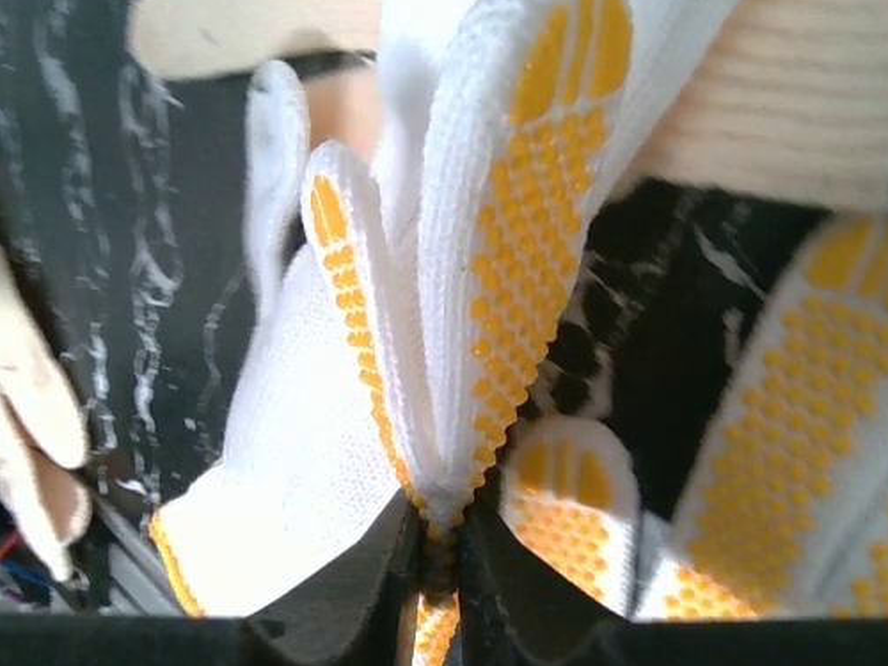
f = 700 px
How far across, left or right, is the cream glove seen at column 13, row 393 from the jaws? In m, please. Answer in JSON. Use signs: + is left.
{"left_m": 0.198}
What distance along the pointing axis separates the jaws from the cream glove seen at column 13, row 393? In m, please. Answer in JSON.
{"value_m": 0.127}
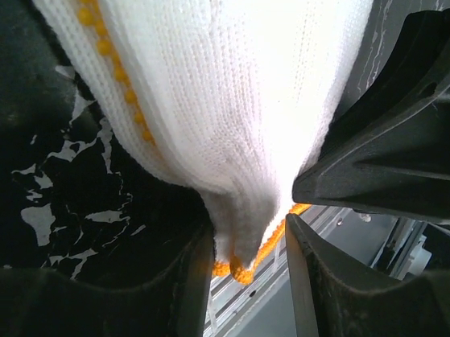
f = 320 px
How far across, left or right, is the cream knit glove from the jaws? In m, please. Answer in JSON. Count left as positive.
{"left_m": 0.004}
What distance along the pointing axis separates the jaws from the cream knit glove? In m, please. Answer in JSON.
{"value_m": 0.006}
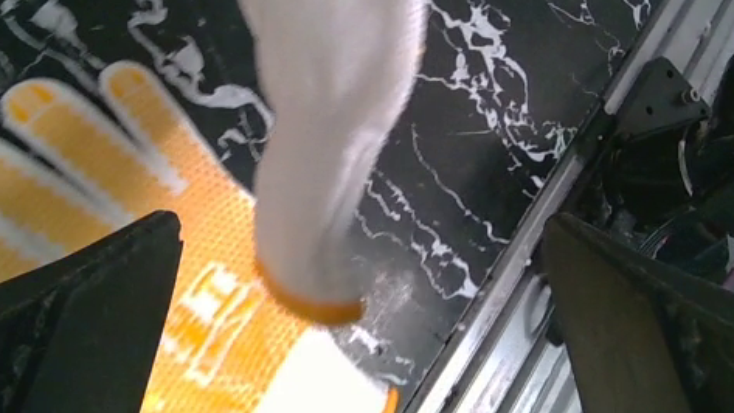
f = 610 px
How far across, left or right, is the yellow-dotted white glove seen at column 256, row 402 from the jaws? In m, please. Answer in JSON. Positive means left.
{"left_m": 0.047}
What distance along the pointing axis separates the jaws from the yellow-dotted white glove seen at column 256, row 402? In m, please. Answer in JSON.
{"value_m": 0.007}
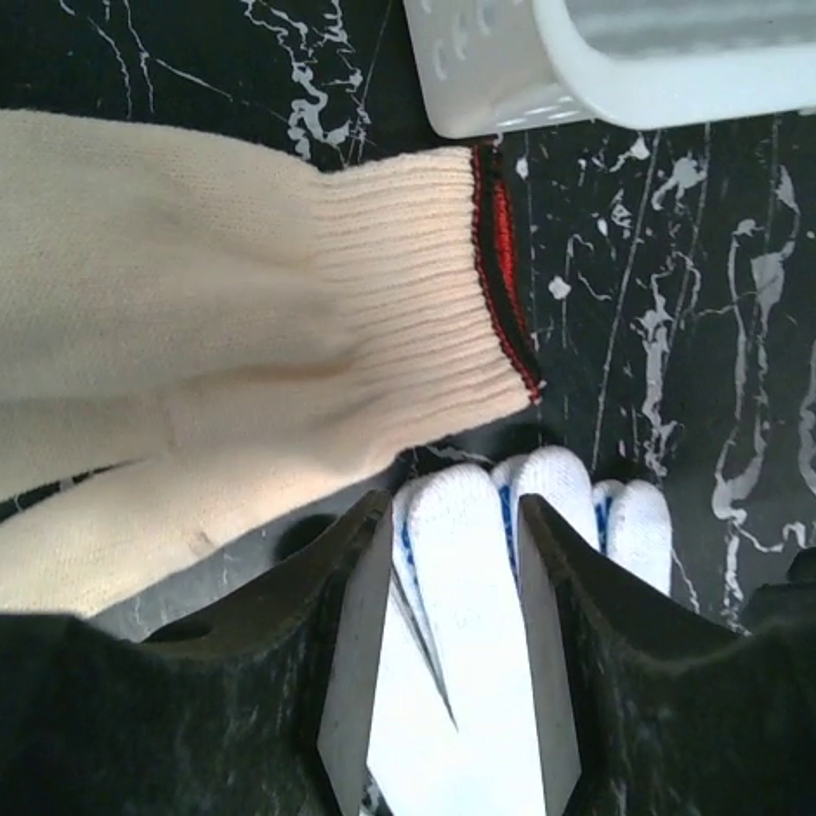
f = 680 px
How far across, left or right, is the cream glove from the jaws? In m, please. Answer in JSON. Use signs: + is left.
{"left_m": 0.058}
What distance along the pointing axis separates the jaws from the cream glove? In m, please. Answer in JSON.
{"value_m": 0.036}
